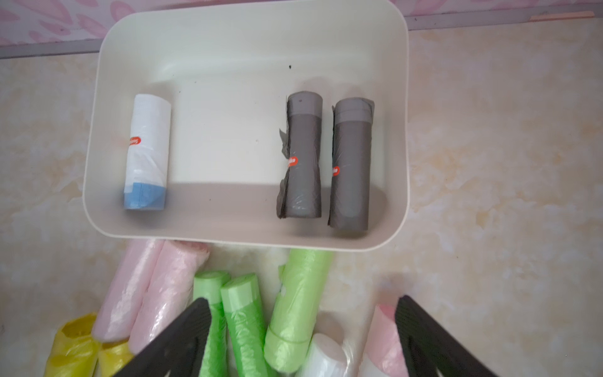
<question>A curtain is raised over the photo from its bottom edge. Which of the yellow roll at x=72, y=359 or the grey roll at x=352, y=110 gets covered first?</question>
<answer>the yellow roll</answer>
<question>Reading the scene left to right like a line of text, which comes first, the pink roll at x=120, y=308 or the grey roll at x=352, y=110?</question>
<answer>the pink roll</answer>
<question>Taking x as the pixel column, increasing rightward, which object would argmax over x return: the grey roll at x=352, y=110 or the pink roll at x=120, y=308?</question>
<answer>the grey roll</answer>
<question>If the photo were flipped upside down, which of the yellow roll at x=72, y=359 or the grey roll at x=352, y=110 would end up nearer the bottom edge?</question>
<answer>the grey roll</answer>
